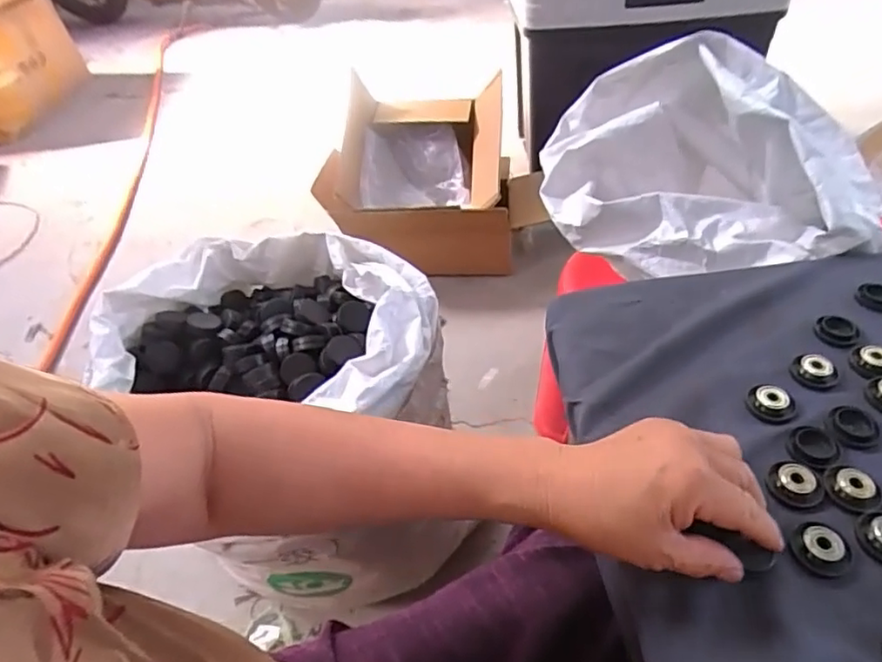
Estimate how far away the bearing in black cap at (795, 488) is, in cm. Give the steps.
Edge pixels: (767, 485), (822, 485)
True size ~ 3.4 cm
Size in the image = 822 - 767 = 55 px
Focal length ~ 590 px
Distance = focal length * true size / size in the image = 590 * 3.4 / 55 = 36.5 cm
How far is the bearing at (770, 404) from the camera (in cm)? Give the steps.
Edge pixels: (747, 404), (795, 404)
True size ~ 3.4 cm
Size in the image = 795 - 747 = 48 px
Distance = focal length * true size / size in the image = 590 * 3.4 / 48 = 41.8 cm
